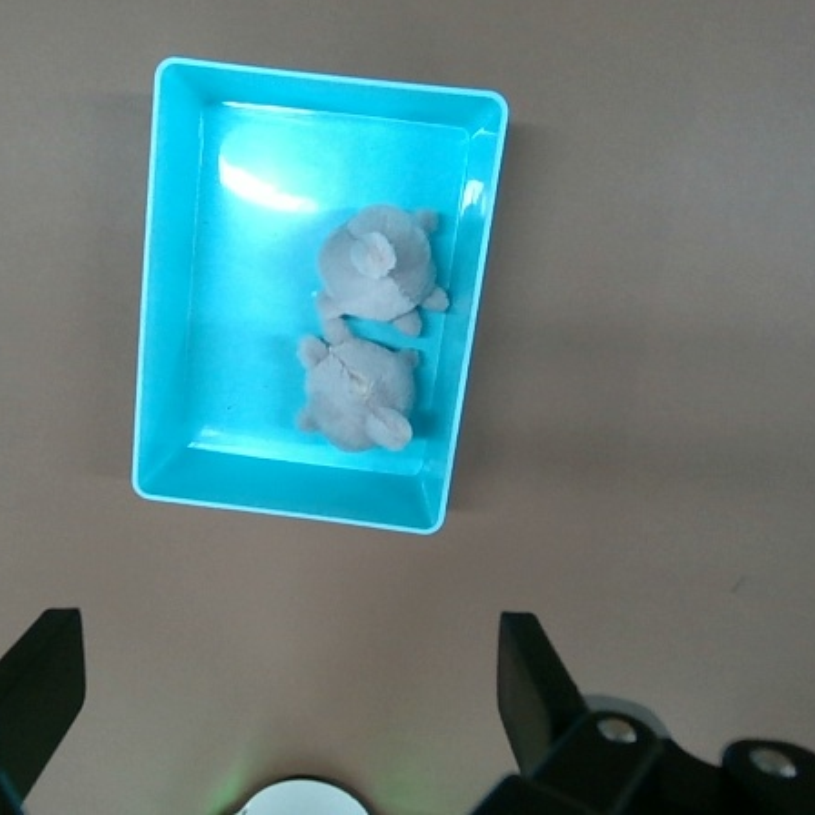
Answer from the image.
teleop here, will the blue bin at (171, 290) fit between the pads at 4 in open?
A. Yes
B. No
B
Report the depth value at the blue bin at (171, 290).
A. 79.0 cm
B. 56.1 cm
B
